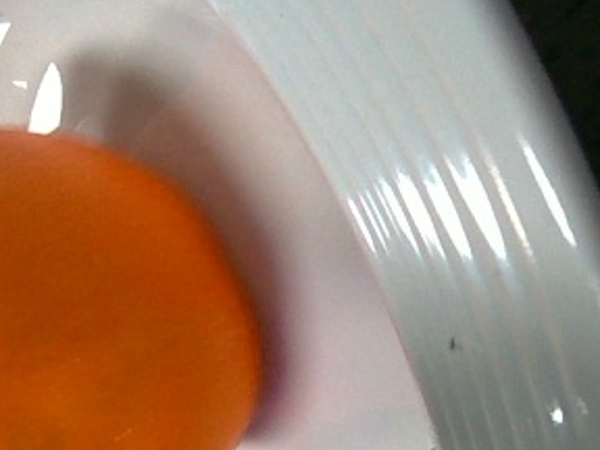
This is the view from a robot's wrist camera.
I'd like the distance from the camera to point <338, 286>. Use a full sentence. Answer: Seen from the camera, point <338, 286> lies at a depth of 4.8 inches.
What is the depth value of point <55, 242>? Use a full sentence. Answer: From the viewpoint of this photo, point <55, 242> is 4.8 inches away.
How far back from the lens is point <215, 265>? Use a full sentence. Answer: By my estimate, point <215, 265> is 5.4 inches from the camera.
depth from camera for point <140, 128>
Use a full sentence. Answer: Relative to the camera, point <140, 128> sits at a depth of 5.8 inches.
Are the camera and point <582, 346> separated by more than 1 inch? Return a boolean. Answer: true
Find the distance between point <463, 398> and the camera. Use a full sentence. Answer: From where the picture was taken, point <463, 398> is about 2.8 inches away.
